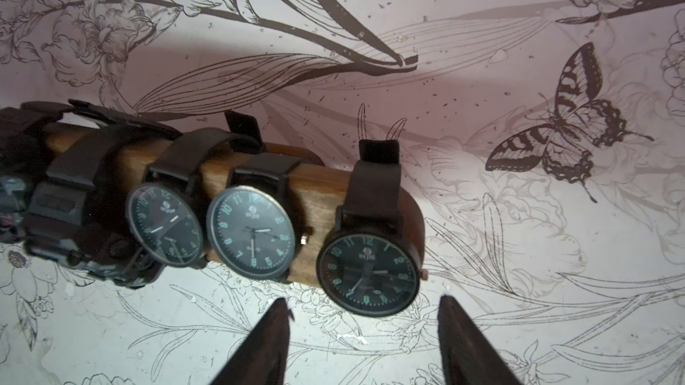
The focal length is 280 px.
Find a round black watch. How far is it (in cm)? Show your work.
Pixel: (256, 221)
Edges: (254, 155), (254, 278)
Size in pixels = 278 - 155 = 123 px
True size: about 4.9 cm
Depth = focal length * true size / size in pixels = 280 * 4.9 / 123 = 11.2 cm
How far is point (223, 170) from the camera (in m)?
0.121
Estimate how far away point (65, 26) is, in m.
0.243
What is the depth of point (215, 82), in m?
0.217
